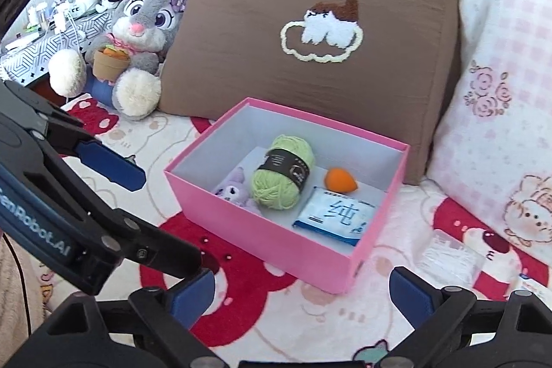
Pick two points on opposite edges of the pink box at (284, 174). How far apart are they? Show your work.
Actual size ≈ 23.3 cm
Endpoints: (248, 251), (314, 114)
Size in pixels = sqrt((314 - 248)^2 + (251 - 114)^2) = 152 px
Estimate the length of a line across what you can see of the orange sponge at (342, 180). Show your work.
Actual size ≈ 5.4 cm
Endpoints: (325, 176), (358, 185)
Size in pixels = sqrt((358 - 325)^2 + (185 - 176)^2) = 34 px
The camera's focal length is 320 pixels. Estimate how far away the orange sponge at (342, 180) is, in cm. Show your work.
Distance from the camera = focal length * actual size / size in pixels = 320 * 5.4 / 34 = 50.8 cm
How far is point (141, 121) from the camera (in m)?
0.700
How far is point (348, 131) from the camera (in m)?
0.473
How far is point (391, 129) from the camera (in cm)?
47.0
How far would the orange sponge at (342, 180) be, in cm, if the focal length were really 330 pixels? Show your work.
Distance from the camera = focal length * actual size / size in pixels = 330 * 5.4 / 34 = 52.4 cm
